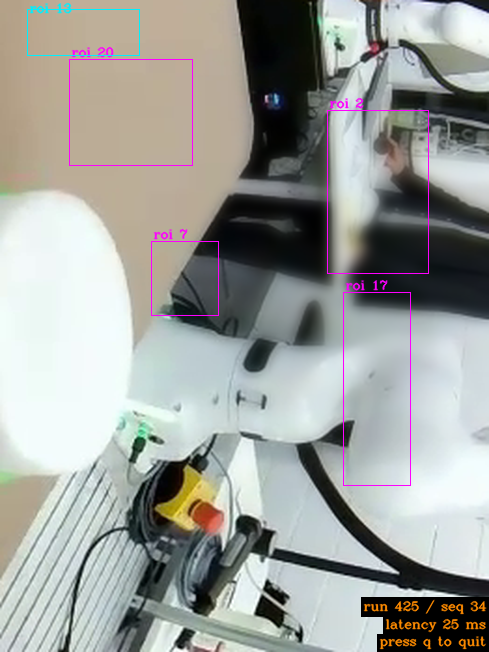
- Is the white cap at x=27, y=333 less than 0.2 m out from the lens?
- yes
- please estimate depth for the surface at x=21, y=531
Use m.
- 0.41 m
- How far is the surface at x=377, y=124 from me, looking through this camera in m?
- 2.27 m
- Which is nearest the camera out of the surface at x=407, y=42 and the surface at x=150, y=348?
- the surface at x=150, y=348
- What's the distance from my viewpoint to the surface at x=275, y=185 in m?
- 1.93 m
